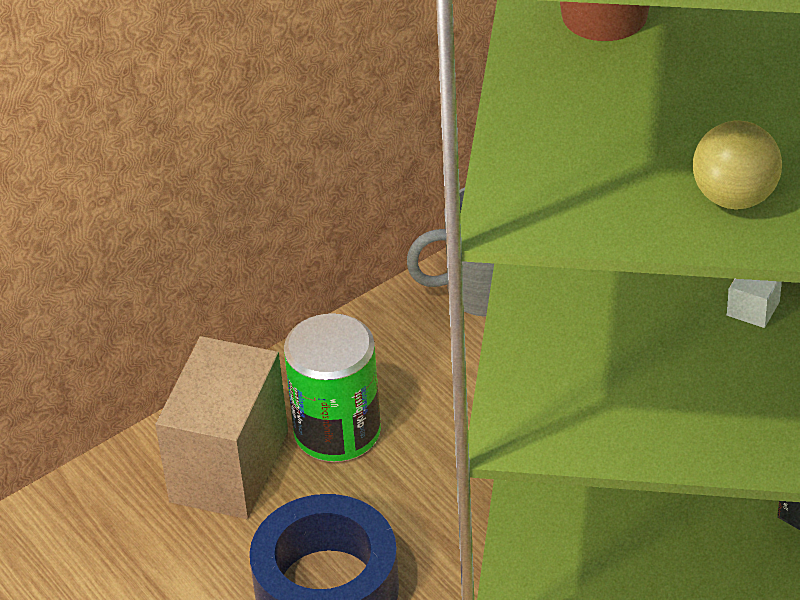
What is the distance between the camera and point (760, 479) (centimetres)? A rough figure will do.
approximately 162 cm

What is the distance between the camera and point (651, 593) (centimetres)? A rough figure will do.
approximately 182 cm

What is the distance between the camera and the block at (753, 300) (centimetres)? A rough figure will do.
approximately 171 cm

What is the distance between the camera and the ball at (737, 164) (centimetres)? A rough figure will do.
approximately 146 cm

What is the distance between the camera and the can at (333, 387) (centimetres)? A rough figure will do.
approximately 188 cm

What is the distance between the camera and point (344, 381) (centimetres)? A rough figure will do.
approximately 187 cm

